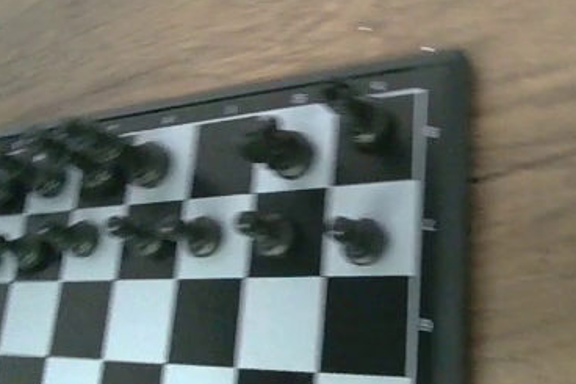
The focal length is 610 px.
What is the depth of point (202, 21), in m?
0.286
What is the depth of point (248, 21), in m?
0.274
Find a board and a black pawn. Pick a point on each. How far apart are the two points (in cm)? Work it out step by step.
Board: at (301, 376), depth: about 20.1 cm
Black pawn: at (360, 235), depth: about 19.5 cm
Difference in the image plane: about 5.0 cm
Depth difference = 20.1 - 19.5 = 0.6 cm
Straight-line distance = sqrt(difference in the image plane^2 + depth difference^2) = sqrt(5.0^2 + 0.6^2) = 5.0 cm
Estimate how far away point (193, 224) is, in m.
0.226
